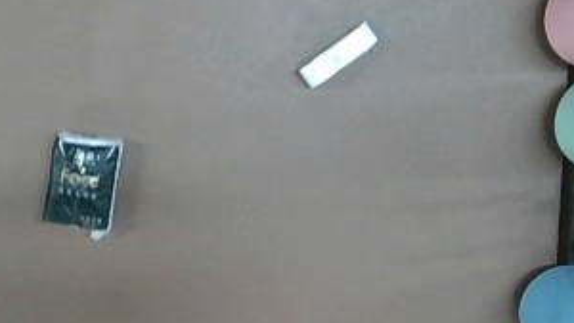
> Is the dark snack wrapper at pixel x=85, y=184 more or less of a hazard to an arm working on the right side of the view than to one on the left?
less
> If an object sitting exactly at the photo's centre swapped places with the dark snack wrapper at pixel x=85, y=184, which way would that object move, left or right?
left
